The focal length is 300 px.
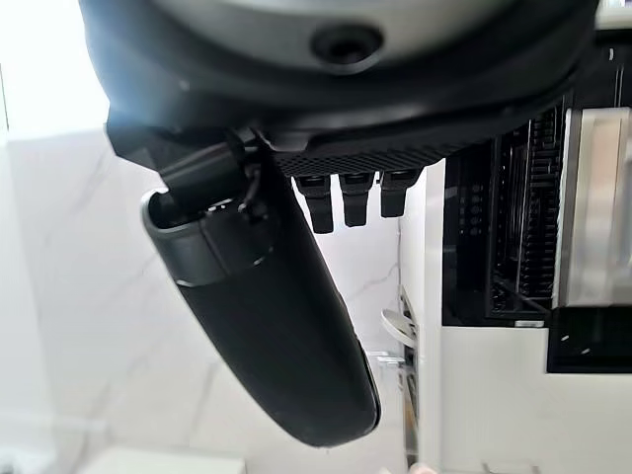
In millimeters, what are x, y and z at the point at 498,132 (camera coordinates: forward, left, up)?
(63, -39, 25)

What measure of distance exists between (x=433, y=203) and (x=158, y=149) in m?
0.659

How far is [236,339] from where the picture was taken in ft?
0.241

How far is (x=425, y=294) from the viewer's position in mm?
678

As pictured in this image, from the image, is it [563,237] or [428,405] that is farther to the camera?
[428,405]

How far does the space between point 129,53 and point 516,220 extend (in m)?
0.759

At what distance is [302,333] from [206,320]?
0.078 ft

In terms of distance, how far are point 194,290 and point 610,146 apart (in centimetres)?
56.9

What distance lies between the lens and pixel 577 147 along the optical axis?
1.355ft

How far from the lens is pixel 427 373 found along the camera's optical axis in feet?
2.306

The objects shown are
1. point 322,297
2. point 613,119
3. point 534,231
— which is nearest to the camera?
point 322,297

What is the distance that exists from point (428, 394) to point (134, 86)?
81.6cm

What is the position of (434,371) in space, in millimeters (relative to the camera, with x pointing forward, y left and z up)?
(700, -279, -289)

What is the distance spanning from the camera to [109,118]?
0.057m

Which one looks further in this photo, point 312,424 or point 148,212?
point 312,424

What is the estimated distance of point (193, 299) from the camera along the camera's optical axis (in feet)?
0.228

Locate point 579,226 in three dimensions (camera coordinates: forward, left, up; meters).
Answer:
(0.425, -0.379, 0.033)

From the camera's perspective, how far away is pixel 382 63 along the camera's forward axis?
49mm

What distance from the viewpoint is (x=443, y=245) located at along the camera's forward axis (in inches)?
26.56

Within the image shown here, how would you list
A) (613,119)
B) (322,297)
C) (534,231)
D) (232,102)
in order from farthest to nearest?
(534,231) > (613,119) > (322,297) > (232,102)

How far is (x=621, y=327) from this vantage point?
0.436 m

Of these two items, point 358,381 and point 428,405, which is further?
point 428,405

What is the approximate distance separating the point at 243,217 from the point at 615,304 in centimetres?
59.2
